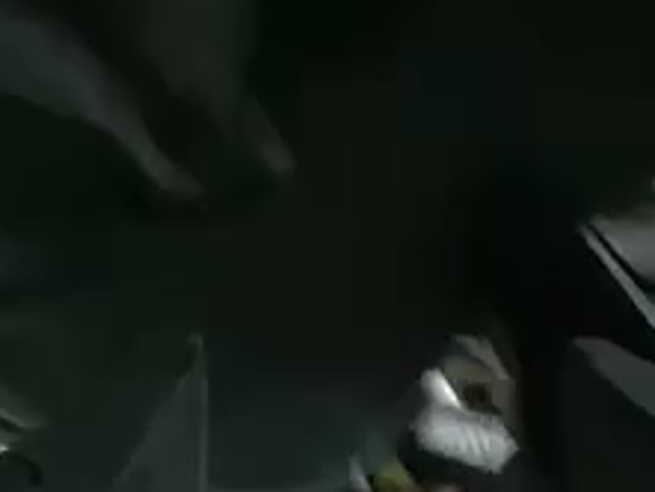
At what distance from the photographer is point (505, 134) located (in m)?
0.202

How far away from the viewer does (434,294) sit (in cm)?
23.1

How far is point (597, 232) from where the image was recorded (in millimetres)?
242

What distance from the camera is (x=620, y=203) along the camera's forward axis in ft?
0.689

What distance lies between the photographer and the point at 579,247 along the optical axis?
223 mm

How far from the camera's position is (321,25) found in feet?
0.604

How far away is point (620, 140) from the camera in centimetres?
19.8

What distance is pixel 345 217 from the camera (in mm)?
215

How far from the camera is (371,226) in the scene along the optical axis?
0.217 meters
